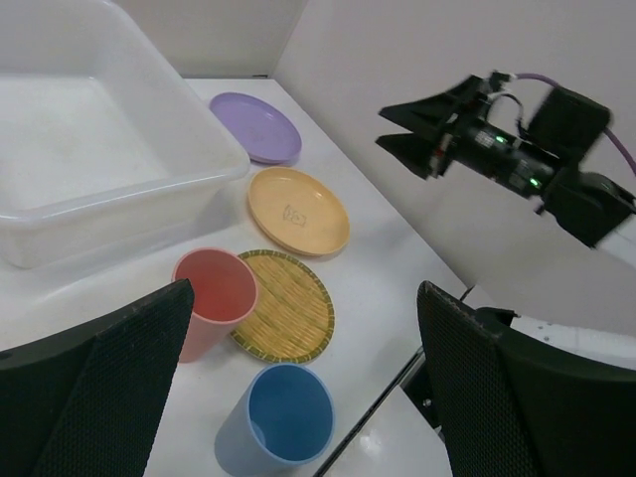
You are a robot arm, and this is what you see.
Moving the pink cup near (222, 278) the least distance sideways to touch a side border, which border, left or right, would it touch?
left
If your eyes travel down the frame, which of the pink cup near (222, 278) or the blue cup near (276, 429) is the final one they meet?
the blue cup
